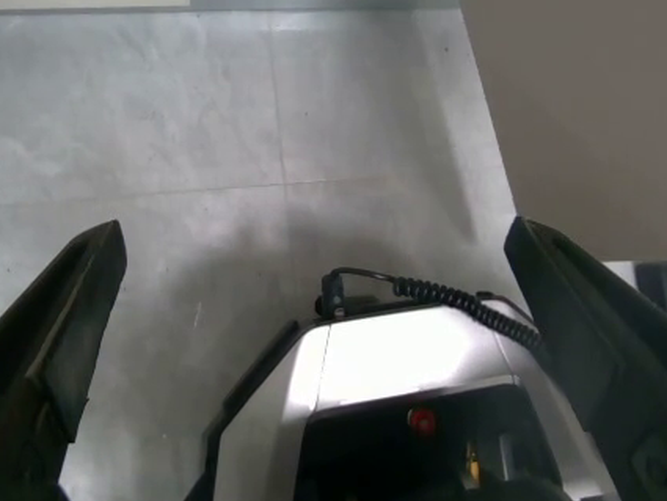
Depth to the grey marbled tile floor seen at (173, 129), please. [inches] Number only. 28.8
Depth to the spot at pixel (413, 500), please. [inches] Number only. 22.0
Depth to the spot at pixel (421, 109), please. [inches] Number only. 33.3
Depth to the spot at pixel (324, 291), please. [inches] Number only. 23.2
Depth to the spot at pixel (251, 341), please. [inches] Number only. 30.1
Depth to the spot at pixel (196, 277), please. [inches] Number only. 29.1
